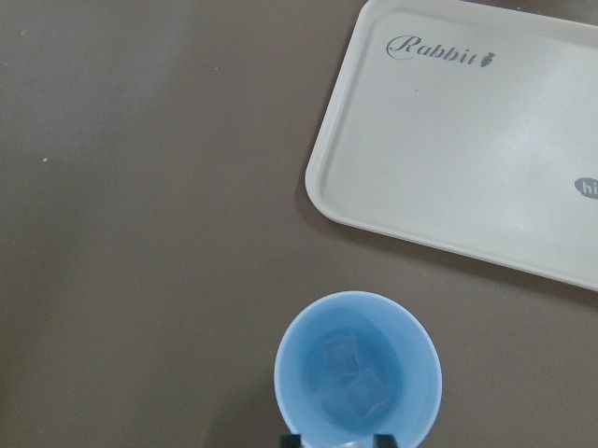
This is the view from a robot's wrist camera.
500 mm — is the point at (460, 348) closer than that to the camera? yes
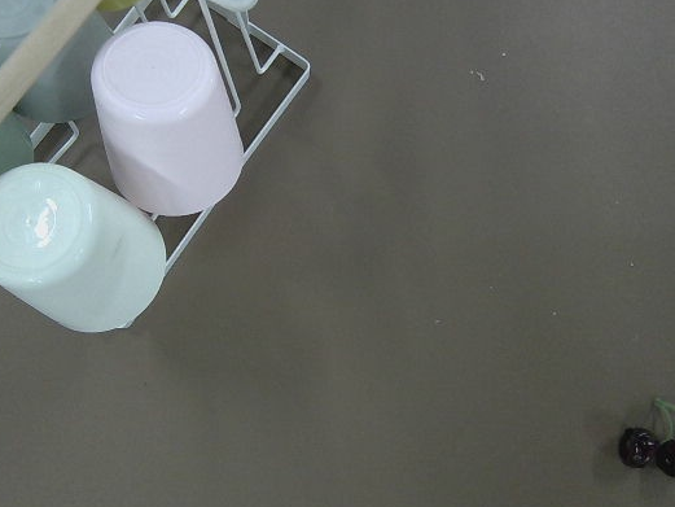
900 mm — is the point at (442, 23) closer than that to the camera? yes
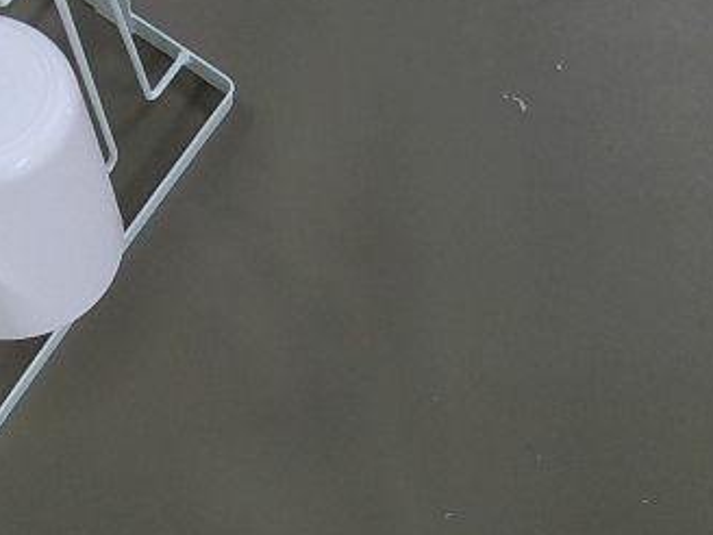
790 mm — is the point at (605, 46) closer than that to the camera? yes
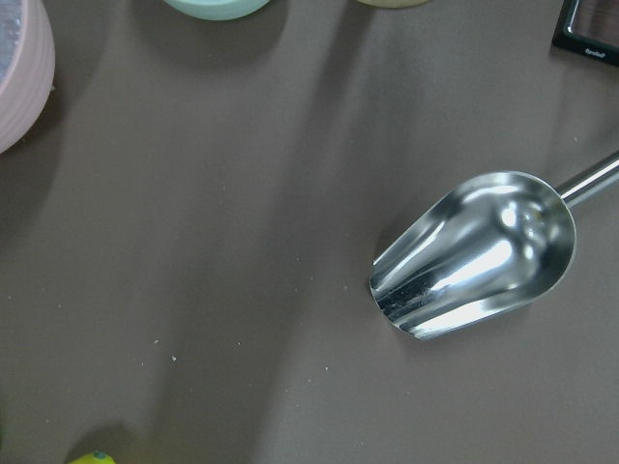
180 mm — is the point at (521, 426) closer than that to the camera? no
